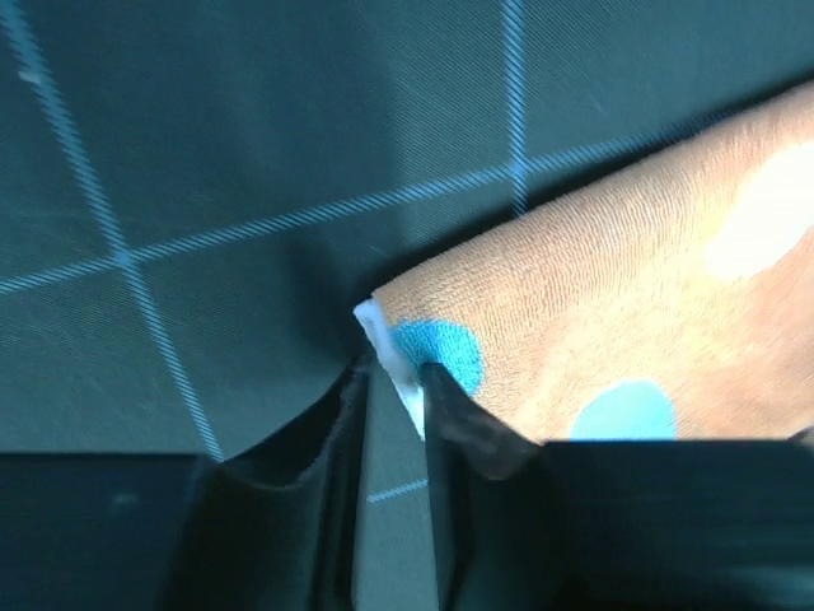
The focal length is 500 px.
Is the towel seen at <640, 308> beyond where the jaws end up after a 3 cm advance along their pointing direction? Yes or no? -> no
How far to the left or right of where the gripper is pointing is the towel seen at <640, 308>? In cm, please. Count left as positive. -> -7.6
